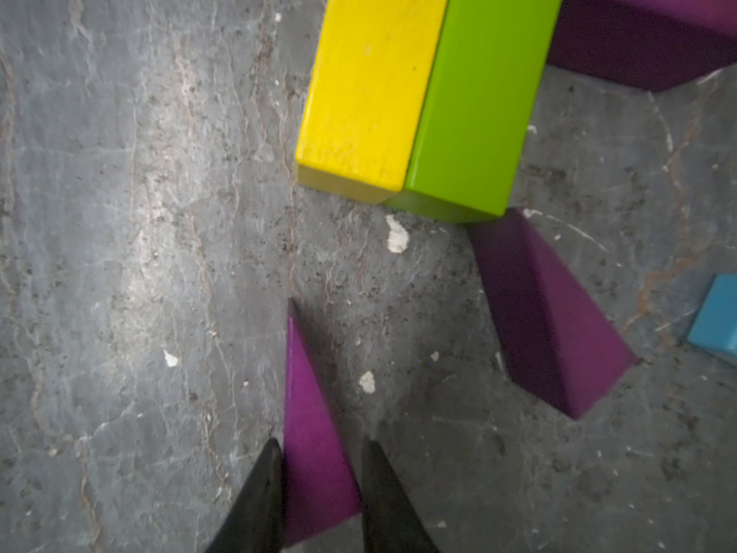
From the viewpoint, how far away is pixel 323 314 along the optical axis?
11.0 cm

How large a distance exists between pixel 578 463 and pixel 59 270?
207mm

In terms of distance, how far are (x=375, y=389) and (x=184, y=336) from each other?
7.1 cm

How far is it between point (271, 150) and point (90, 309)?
0.259ft

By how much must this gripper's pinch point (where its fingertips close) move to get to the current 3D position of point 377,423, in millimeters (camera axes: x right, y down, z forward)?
(15, 1, 25)

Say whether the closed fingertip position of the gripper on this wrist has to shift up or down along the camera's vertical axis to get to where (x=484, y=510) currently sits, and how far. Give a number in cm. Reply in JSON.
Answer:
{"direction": "down", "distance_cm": 3.8}

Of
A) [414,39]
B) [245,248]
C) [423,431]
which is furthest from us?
[423,431]

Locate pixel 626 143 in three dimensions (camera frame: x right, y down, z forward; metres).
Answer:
(0.095, -0.046, 0.130)

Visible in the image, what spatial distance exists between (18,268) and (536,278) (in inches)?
6.33

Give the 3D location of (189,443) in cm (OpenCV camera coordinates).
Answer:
(-6.5, 5.6, 10.4)

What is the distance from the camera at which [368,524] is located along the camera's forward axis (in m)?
0.079

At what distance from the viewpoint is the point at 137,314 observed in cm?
9.6

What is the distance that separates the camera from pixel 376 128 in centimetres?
8.0

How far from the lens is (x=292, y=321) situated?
95 mm

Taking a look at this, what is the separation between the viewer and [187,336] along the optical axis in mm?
100

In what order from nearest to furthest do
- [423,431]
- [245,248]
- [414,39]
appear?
[414,39] → [245,248] → [423,431]

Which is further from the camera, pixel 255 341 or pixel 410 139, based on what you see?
pixel 255 341

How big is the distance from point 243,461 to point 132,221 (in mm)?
88

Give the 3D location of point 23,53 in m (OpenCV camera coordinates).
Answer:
(-0.106, -0.064, 0.082)

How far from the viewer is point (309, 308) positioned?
109 millimetres

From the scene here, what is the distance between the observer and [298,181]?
0.323 feet

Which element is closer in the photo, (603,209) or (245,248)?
(245,248)

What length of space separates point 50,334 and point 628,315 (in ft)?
0.701

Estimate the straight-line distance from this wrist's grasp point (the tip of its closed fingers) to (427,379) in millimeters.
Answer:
46

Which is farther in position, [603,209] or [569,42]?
[603,209]

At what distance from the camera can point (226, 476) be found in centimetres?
10.8

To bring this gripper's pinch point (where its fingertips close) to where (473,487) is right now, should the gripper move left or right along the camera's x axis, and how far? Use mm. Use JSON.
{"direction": "right", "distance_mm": 53}
